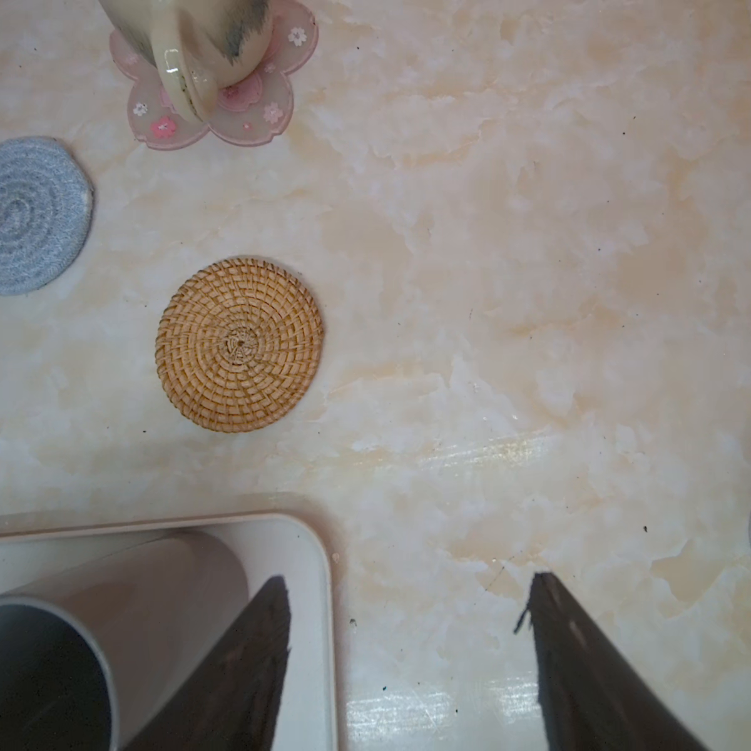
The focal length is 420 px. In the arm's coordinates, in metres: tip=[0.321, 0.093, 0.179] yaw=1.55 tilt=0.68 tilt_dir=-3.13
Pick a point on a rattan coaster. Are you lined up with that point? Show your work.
Rattan coaster: pixel (242, 326)
Spot straight below the gripper: (410, 507)
Error right in the picture ≈ -0.108 m
Error up in the picture ≈ 0.107 m
Picture right, in the arm's axes = (cos(yaw), sin(yaw)) = (cos(1.55), sin(1.55)) = (0.021, 1.000)
Picture up, in the arm's axes = (-sin(yaw), cos(yaw)) = (-1.000, 0.021)
Move = error right × picture right + error up × picture up = -0.108 × (0.021, 1.000) + 0.107 × (-1.000, 0.021) = (-0.109, -0.106) m
Target = tip + move = (0.321, 0.093) + (-0.109, -0.106) = (0.212, -0.013) m
Distance to move = √((-0.109)² + (-0.106)²) = 0.152 m
Lined up (within 0.02 m)? 0.152 ≥ 0.02, so no
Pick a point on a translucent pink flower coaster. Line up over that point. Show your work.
Translucent pink flower coaster: pixel (250, 118)
Spot straight below the gripper: (410, 507)
Error right in the picture ≈ -0.115 m
Error up in the picture ≈ 0.254 m
Picture right, in the arm's axes = (cos(yaw), sin(yaw)) = (cos(1.55), sin(1.55)) = (0.021, 1.000)
Picture up, in the arm's axes = (-sin(yaw), cos(yaw)) = (-1.000, 0.021)
Move = error right × picture right + error up × picture up = -0.115 × (0.021, 1.000) + 0.254 × (-1.000, 0.021) = (-0.256, -0.110) m
Target = tip + move = (0.321, 0.093) + (-0.256, -0.110) = (0.065, -0.017) m
Distance to move = √((-0.256)² + (-0.110)²) = 0.279 m
Lined up already (within 0.02 m)? 0.279 ≥ 0.02, so no
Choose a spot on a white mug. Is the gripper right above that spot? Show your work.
White mug: pixel (204, 40)
Spot straight below the gripper: (410, 507)
Error right in the picture ≈ -0.120 m
Error up in the picture ≈ 0.256 m
Picture right, in the arm's axes = (cos(yaw), sin(yaw)) = (cos(1.55), sin(1.55)) = (0.021, 1.000)
Picture up, in the arm's axes = (-sin(yaw), cos(yaw)) = (-1.000, 0.021)
Move = error right × picture right + error up × picture up = -0.120 × (0.021, 1.000) + 0.256 × (-1.000, 0.021) = (-0.259, -0.115) m
Target = tip + move = (0.321, 0.093) + (-0.259, -0.115) = (0.062, -0.022) m
Distance to move = √((-0.259)² + (-0.115)²) = 0.283 m
Lined up (within 0.02 m)? 0.283 ≥ 0.02, so no
